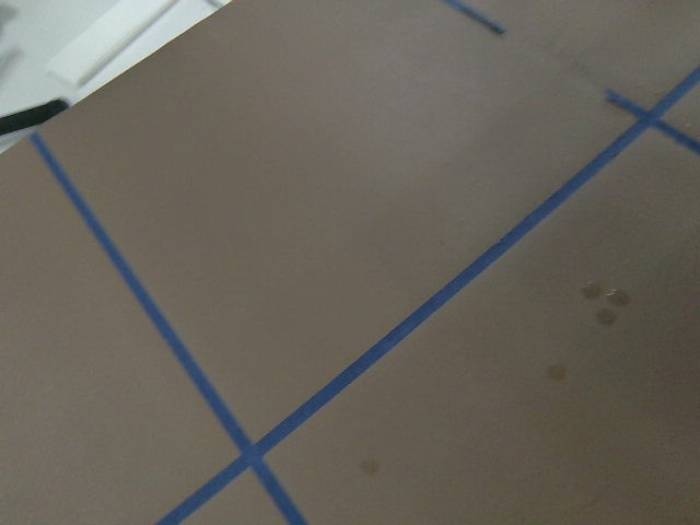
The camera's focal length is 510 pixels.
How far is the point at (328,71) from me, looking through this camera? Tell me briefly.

The point at (328,71) is at a depth of 0.480 m.

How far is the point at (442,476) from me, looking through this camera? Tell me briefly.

The point at (442,476) is at a depth of 0.319 m.

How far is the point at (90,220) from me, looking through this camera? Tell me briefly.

The point at (90,220) is at a depth of 0.449 m.

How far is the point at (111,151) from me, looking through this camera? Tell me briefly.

The point at (111,151) is at a depth of 0.480 m.

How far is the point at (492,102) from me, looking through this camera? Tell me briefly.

The point at (492,102) is at a depth of 0.434 m.

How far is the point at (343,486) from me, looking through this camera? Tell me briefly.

The point at (343,486) is at a depth of 0.326 m.

